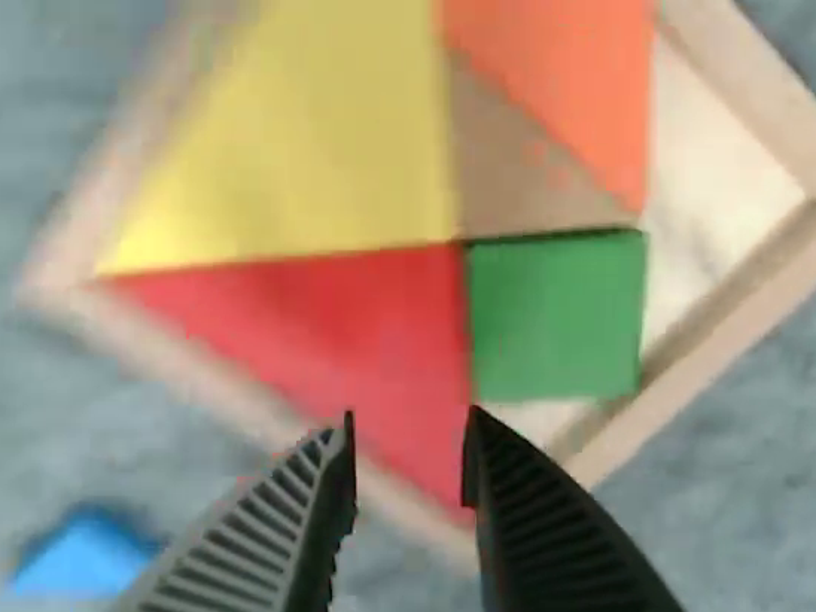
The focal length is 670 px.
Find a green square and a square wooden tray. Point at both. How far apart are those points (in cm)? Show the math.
Green square: at (557, 298), depth ≈ 13.8 cm
Square wooden tray: at (766, 197), depth ≈ 13.2 cm
Gap across the image ≈ 4.4 cm
Depth gap = 13.8 − 13.2 = 0.6 cm
Total distance = √(gap across the image² + depth gap²) = √(4.4² + 0.6²) = 4.4 cm
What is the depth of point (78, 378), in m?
0.16
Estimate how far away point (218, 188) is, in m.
0.13
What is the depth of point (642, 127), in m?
0.12
